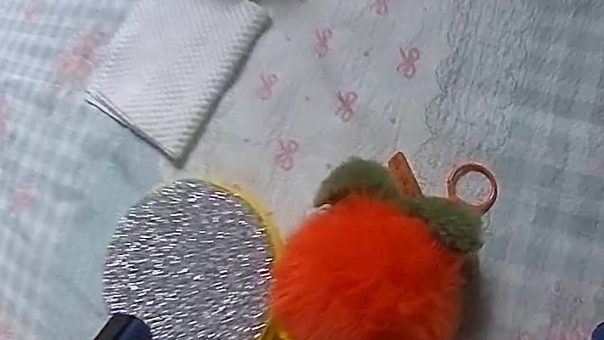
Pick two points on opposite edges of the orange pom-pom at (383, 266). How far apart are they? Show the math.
True size ≈ 6.9 cm
Endpoints: (286, 240), (465, 288)
Size in pixels = √((465 − 286)² + (288 − 240)²) = 185 px
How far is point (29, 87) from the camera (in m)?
0.332
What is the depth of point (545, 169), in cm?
22.3
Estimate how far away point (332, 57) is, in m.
0.265
